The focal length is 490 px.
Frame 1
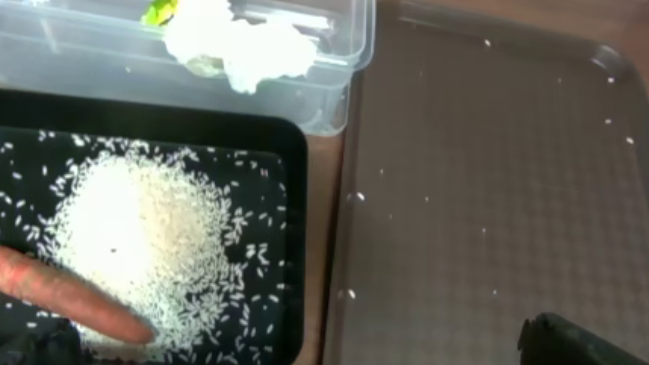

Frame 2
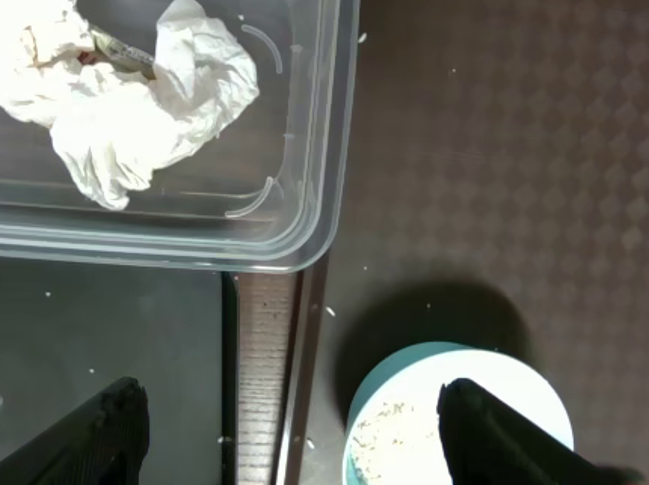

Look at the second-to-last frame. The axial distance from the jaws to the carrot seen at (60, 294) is 17.5 centimetres.
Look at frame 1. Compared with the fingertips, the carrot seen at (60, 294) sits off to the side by 15.3 centimetres left.
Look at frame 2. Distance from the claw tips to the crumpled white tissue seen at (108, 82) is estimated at 15.8 centimetres.
